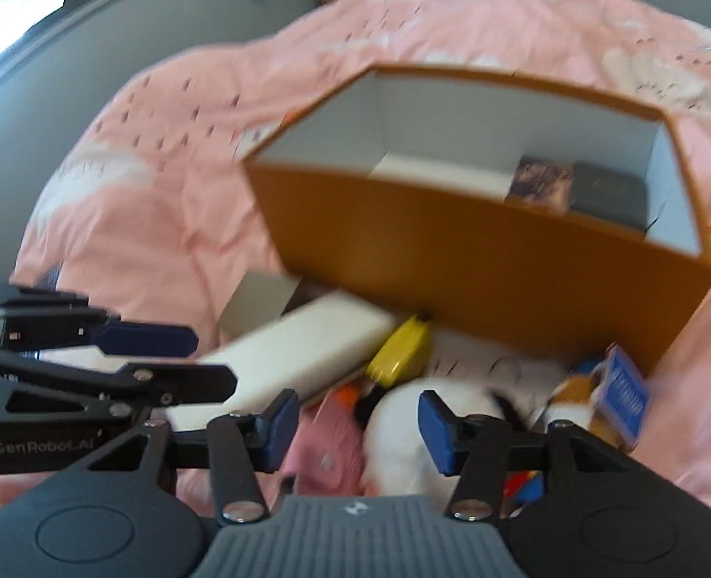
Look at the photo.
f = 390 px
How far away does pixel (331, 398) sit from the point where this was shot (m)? Approximately 0.243 meters.
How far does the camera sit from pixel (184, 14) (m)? Approximately 1.208 meters.
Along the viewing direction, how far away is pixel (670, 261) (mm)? Approximately 139 millimeters.
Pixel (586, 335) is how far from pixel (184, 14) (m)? Approximately 1.769 meters.
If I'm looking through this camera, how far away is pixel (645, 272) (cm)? Approximately 15.2 centimeters.
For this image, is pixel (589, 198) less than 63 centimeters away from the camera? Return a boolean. True
